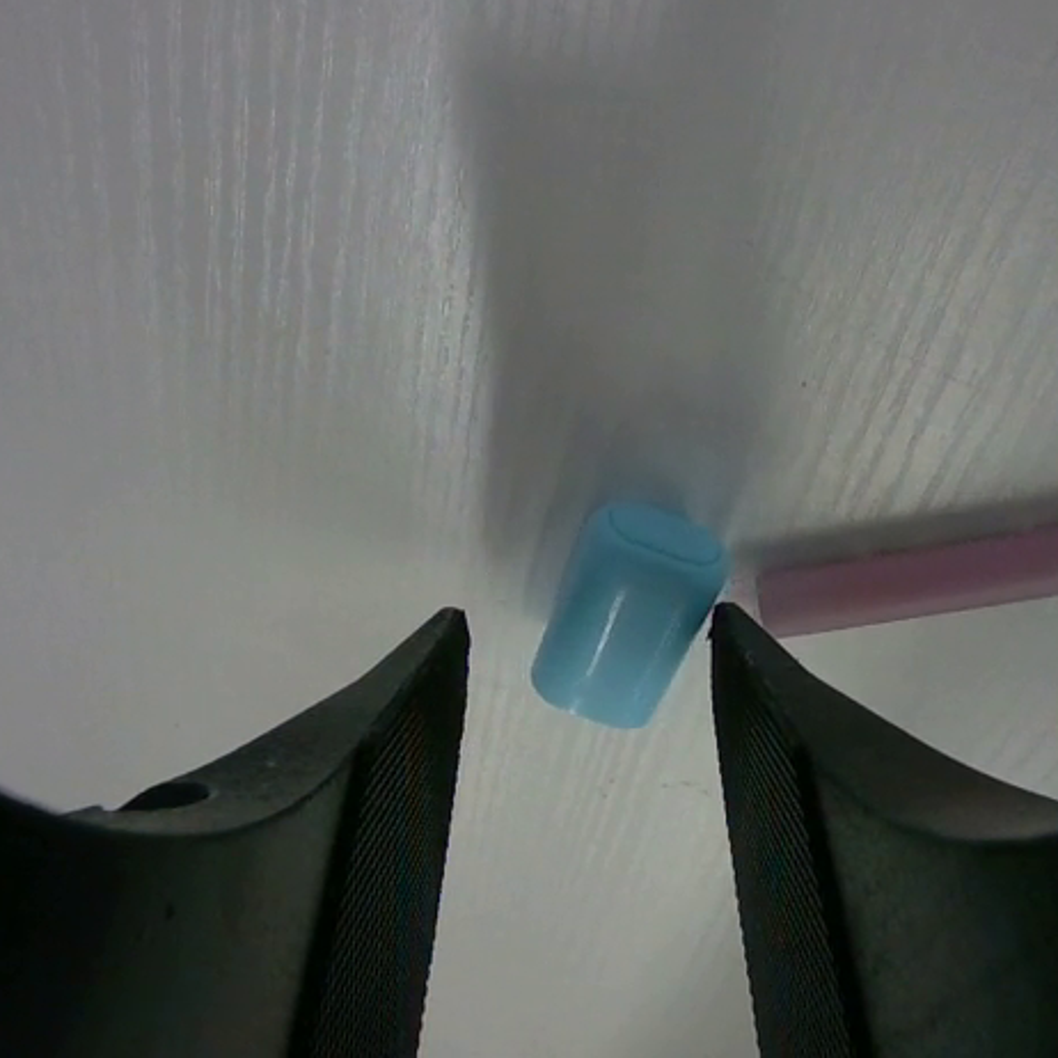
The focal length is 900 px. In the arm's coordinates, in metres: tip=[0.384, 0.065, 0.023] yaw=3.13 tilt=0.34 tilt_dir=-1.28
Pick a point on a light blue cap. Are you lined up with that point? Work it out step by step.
Light blue cap: at (626, 612)
Going straight down, the gripper lands at: (582, 624)
Error right in the image: about 0.008 m
Error up in the image: about 0.004 m
Image right, in the arm's axes = (cos(yaw), sin(yaw)) = (cos(3.13), sin(3.13)) = (-1.000, 0.012)
Image up, in the arm's axes = (-sin(yaw), cos(yaw)) = (-0.012, -1.000)
Move = error right * image right + error up * image up = 0.008 * (-1.000, 0.012) + 0.004 * (-0.012, -1.000) = (-0.008, -0.004) m
Target = tip + move = (0.384, 0.065) + (-0.008, -0.004) = (0.376, 0.061) m
Distance to move = sqrt((-0.008)^2 + (-0.004)^2) = 0.009 m
Lined up (within 0.02 m)? 0.009 < 0.02, so yes
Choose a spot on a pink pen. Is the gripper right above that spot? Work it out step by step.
Pink pen: at (992, 564)
Going straight down, the gripper lands at: (582, 624)
Error right in the image: about 0.067 m
Error up in the image: about 0.011 m
Image right, in the arm's axes = (cos(yaw), sin(yaw)) = (cos(3.13), sin(3.13)) = (-1.000, 0.012)
Image up, in the arm's axes = (-sin(yaw), cos(yaw)) = (-0.012, -1.000)
Move = error right * image right + error up * image up = 0.067 * (-1.000, 0.012) + 0.011 * (-0.012, -1.000) = (-0.067, -0.010) m
Target = tip + move = (0.384, 0.065) + (-0.067, -0.010) = (0.317, 0.055) m
Distance to move = sqrt((-0.067)^2 + (-0.010)^2) = 0.068 m
Lined up (within 0.02 m)? 0.068 >= 0.02, so no
